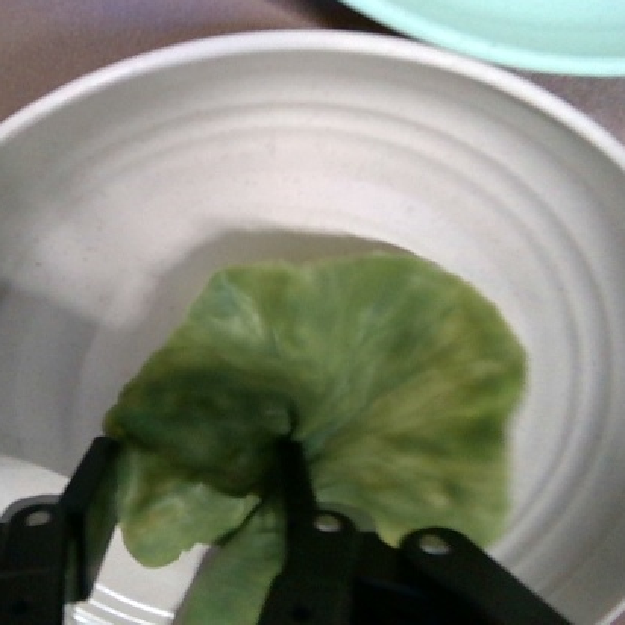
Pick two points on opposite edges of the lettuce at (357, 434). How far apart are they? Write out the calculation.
Physical size ~ 9.4 cm
Edges: (121, 457), (512, 419)
Size in pixels = sqrt((512 - 121)**2 + (457 - 419)**2) = 393 px
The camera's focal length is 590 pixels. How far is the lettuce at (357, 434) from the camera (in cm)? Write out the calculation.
Distance = focal length * physical size / size in pixels = 590 * 9.4 / 393 = 14.1 cm
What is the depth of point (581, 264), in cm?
13.3
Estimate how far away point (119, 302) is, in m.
0.14
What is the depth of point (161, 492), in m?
0.14
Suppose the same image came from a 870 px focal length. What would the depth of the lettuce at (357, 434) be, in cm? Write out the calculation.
Distance = focal length * physical size / size in pixels = 870 * 9.4 / 393 = 20.8 cm
